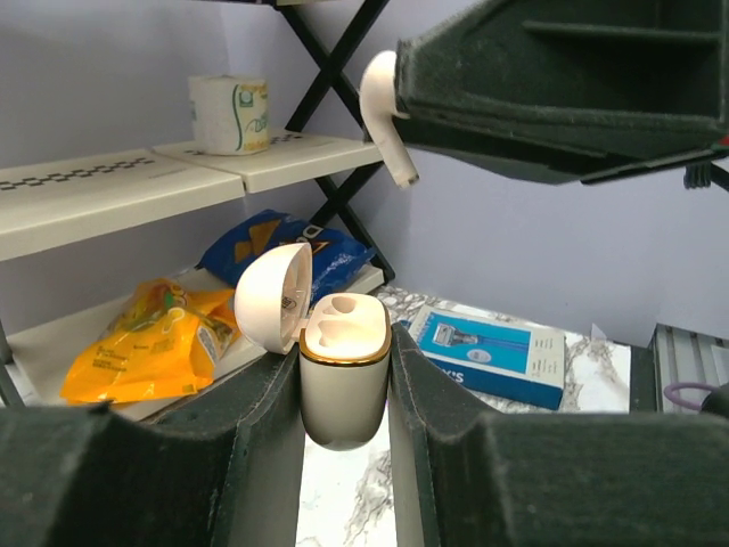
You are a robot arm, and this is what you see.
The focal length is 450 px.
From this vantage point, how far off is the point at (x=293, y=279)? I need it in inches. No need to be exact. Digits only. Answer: 5
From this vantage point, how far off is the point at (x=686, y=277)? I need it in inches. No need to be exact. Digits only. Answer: 23
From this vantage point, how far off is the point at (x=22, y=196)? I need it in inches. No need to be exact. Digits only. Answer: 17
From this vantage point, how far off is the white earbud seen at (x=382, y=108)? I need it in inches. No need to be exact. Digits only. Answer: 4
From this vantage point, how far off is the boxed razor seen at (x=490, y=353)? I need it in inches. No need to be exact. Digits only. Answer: 21
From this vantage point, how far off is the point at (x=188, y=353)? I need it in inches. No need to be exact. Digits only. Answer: 17
